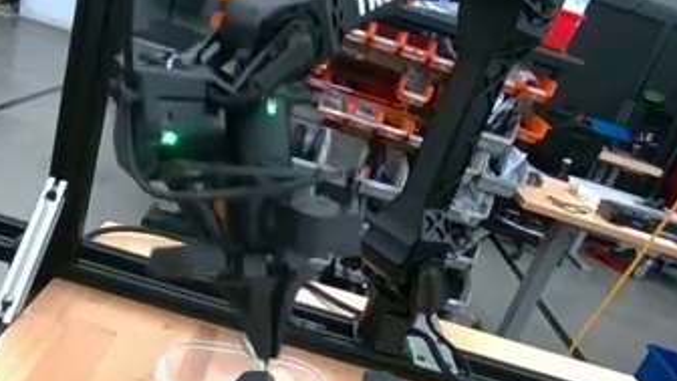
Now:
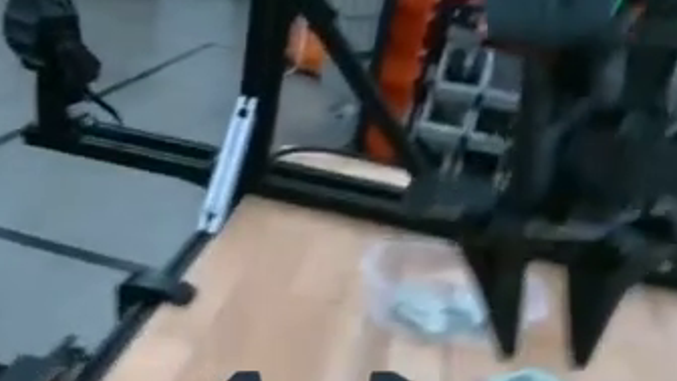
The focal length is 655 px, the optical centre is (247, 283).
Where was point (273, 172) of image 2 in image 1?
[81, 256]
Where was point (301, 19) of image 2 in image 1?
[117, 107]
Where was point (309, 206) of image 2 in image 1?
[119, 294]
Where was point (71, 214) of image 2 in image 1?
out of view
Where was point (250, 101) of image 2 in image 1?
[60, 184]
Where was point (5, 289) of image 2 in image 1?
out of view
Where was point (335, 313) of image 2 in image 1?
out of view
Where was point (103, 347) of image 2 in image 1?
out of view
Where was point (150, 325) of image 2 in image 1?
out of view
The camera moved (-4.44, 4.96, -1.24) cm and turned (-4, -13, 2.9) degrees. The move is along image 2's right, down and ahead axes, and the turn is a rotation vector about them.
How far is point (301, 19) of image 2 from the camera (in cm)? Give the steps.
Match in image 1: (117, 107)
Lens distortion: small
Without the rotation = (117, 107) rotated by (4, 13, -2.9) degrees = (256, 64)
Parallax in x = 256 - 301 = -45 px
Pixels from centre = 256 - 247 = 9 px
Depth = (focal length * move right - pixels from centre * move ahead) / parallax = (655 * (-4.44) - 9 * (-1.24)) / (-45) = (-2908.2 - (-11.16)) / (-45) = -2897.04 / (-45) = 64.4 cm
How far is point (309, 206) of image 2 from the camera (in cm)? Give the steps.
Match in image 1: (119, 294)
Lens distortion: small
Without the rotation = (119, 294) rotated by (4, 13, -2.9) degrees = (269, 251)
Parallax in y = 251 - 206 = 45 px
Pixels from centre = 251 - 283 = -32 px
Depth = (focal length * move down - pixels from centre * move ahead) / parallax = (655 * 4.96 - (-32) * (-1.24)) / 45 = (3248.8 - 39.68) / 45 = 3209.12 / 45 = 71.3 cm
